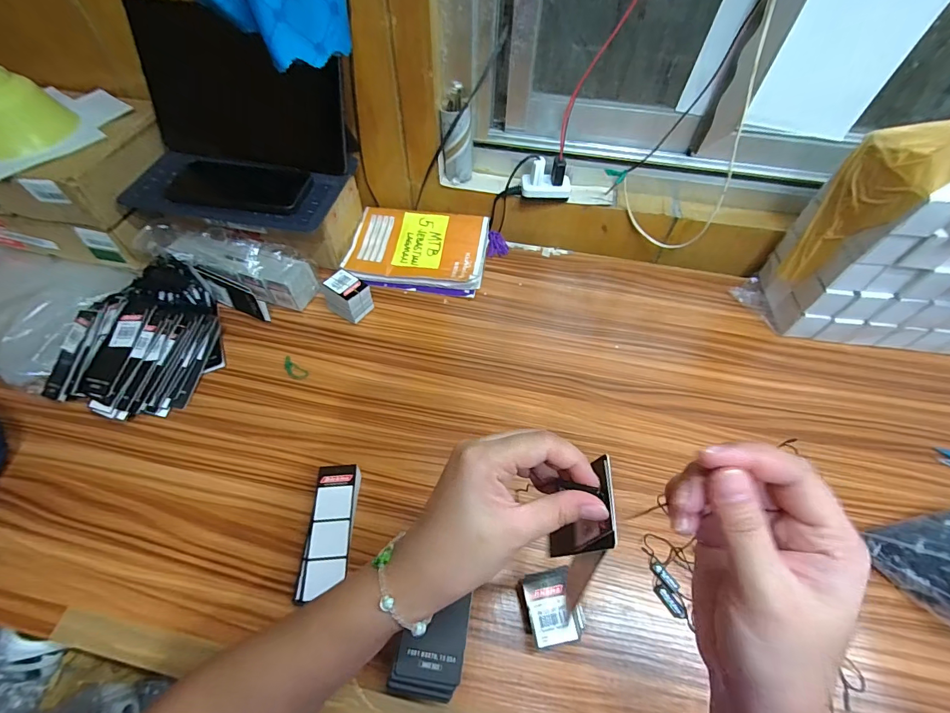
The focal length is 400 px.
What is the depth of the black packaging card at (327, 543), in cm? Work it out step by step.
Edge pixels: (341, 465), (313, 599)
Actual size ≈ 13.3 cm
Size in pixels = √((341 - 313)² + (599 - 465)²) = 137 px
Distance = focal length · actual size / size in pixels = 400 · 13.3 / 137 = 38.8 cm
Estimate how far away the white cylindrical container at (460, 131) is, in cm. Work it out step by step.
Edge pixels: (456, 80), (456, 184)
Actual size ≈ 14.9 cm
Size in pixels = 184 - 80 = 104 px
Distance = focal length · actual size / size in pixels = 400 · 14.9 / 104 = 57.3 cm
